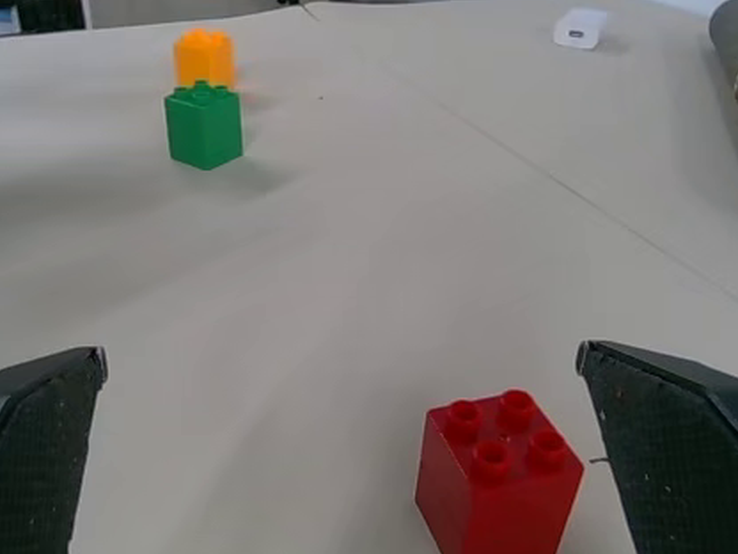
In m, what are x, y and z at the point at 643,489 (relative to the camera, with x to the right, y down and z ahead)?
(0.034, 0.026, 0.088)

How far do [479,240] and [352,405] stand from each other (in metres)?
0.135

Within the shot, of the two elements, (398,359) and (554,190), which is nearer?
(398,359)

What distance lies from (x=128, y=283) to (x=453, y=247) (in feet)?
0.501

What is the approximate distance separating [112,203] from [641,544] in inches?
13.17

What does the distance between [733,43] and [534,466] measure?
50.4 centimetres

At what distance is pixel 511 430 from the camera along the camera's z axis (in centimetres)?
18.9

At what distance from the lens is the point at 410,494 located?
0.216 meters

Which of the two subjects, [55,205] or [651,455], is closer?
[651,455]

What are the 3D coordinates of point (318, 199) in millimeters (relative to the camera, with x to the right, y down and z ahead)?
(-28, -42, 380)

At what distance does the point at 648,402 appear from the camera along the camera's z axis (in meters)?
0.087

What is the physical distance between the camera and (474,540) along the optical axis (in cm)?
18.3

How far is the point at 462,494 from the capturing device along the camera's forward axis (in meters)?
0.180

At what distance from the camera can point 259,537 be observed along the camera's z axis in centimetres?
19.8

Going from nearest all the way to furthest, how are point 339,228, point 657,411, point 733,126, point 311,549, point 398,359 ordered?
point 657,411 → point 311,549 → point 398,359 → point 339,228 → point 733,126

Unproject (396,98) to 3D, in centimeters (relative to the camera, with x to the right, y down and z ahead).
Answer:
(1.9, -12.9, 51.7)

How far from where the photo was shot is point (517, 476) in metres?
0.177

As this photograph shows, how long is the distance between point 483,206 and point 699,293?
0.114 m

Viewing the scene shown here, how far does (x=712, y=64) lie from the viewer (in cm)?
61.8

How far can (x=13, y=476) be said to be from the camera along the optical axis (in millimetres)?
68

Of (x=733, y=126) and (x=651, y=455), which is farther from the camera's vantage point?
(x=733, y=126)

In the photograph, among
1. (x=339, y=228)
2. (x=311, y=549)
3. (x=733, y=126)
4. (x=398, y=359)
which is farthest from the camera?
(x=733, y=126)

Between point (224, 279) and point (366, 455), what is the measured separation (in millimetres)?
118
